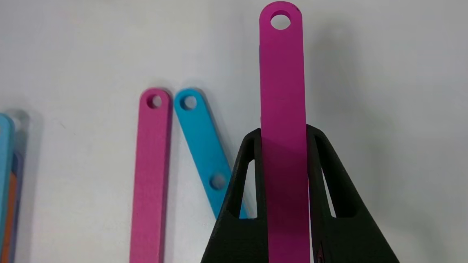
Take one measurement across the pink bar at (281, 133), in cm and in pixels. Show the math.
Actual span ≈ 2.0 cm
Edge pixels: (261, 134), (305, 132)
Span in pixels = √((305 - 261)² + (134 - 132)²) = 44 px
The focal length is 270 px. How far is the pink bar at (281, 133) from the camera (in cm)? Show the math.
Distance = focal length × actual span / span in pixels = 270 × 2.0 / 44 = 12.3 cm
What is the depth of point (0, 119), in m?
0.154
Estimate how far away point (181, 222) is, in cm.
16.3
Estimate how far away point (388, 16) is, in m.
0.164
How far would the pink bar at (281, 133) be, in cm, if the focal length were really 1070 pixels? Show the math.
Distance = focal length × actual span / span in pixels = 1070 × 2.0 / 44 = 48.6 cm
